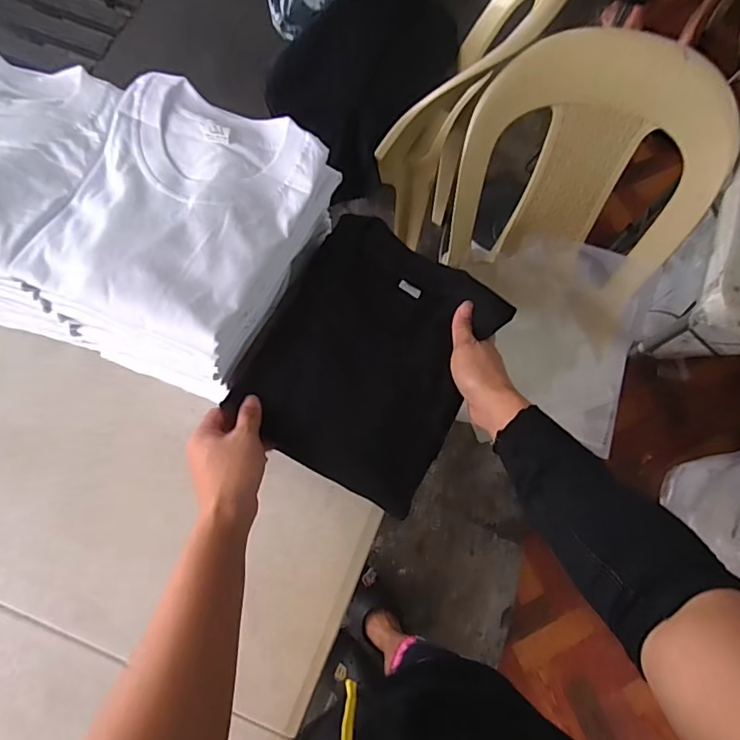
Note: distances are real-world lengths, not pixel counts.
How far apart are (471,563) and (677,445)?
2.591 feet

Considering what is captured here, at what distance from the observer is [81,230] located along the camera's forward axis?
449 millimetres

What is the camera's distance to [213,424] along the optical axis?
1.536ft

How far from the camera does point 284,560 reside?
0.563 m

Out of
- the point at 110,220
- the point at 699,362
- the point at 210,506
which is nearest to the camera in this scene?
the point at 210,506

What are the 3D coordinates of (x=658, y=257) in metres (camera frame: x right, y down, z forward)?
(0.555, -0.212, 0.953)

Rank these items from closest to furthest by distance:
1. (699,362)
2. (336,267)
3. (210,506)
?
(210,506)
(336,267)
(699,362)

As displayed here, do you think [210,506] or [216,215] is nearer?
[210,506]

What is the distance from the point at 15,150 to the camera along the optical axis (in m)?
0.488

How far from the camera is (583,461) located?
41.3 cm

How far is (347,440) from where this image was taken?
50.5 cm

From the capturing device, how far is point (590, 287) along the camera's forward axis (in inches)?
41.83

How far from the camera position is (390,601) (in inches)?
50.04

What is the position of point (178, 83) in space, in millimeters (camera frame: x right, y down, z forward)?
(-201, -296, 522)

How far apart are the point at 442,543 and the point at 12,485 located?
1052mm

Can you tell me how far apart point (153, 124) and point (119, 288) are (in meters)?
0.196

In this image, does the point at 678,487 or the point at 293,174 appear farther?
the point at 678,487

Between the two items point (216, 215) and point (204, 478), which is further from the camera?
point (216, 215)

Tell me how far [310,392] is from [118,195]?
10.33 inches

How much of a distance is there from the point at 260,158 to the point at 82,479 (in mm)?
446

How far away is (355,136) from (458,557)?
1095mm

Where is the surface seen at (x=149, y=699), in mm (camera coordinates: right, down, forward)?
(-140, 211, 289)

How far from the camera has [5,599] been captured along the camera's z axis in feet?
1.762
